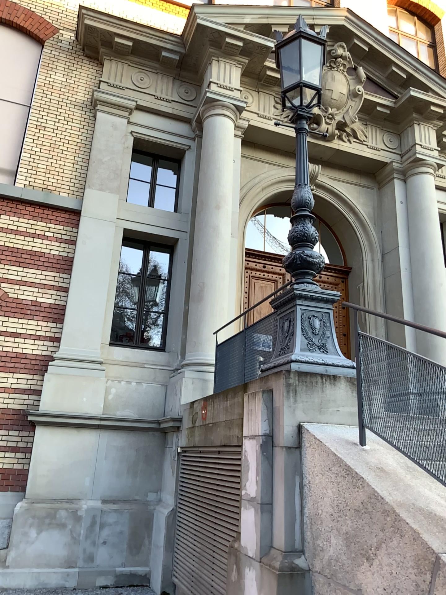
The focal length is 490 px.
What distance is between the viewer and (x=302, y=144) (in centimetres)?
478

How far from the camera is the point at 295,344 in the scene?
407cm

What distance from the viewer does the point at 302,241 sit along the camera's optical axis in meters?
4.50

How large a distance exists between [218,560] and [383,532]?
2.43 metres

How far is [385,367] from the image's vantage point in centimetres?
328

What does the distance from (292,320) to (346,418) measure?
0.92 meters

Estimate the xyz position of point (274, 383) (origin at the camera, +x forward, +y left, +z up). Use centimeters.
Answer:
(385, -41, -72)

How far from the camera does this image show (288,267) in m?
4.55

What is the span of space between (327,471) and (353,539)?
0.46m

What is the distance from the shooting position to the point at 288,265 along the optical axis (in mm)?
4555

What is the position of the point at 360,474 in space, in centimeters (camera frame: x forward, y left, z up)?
(289, -81, -107)

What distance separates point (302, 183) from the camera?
187 inches

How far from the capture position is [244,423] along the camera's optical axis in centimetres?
391

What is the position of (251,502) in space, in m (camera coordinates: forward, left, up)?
(3.53, -0.21, -1.51)

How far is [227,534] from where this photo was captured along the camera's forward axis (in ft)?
14.5
